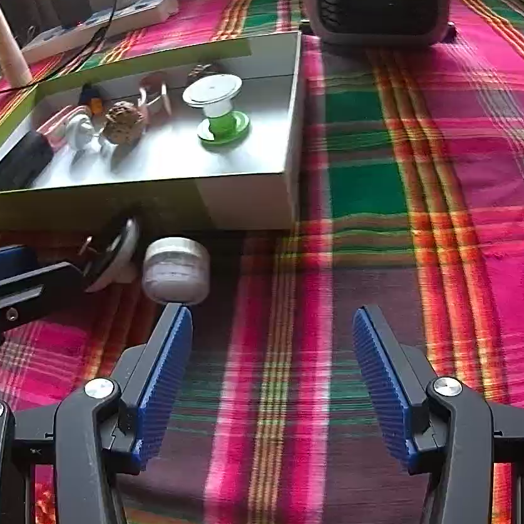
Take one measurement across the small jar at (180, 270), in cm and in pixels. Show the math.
Actual size ≈ 2.7 cm
Endpoints: (143, 269), (210, 272)
Size in pixels = sqrt((210 - 143)^2 + (272 - 269)^2) = 67 px
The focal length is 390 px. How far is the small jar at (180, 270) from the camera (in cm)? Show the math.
Distance = focal length * actual size / size in pixels = 390 * 2.7 / 67 = 15.7 cm
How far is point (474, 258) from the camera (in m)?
0.15
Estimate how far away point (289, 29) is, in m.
0.34
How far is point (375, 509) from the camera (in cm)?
9.3
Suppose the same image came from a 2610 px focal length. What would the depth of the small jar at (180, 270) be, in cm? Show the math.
Distance = focal length * actual size / size in pixels = 2610 * 2.7 / 67 = 105.2 cm
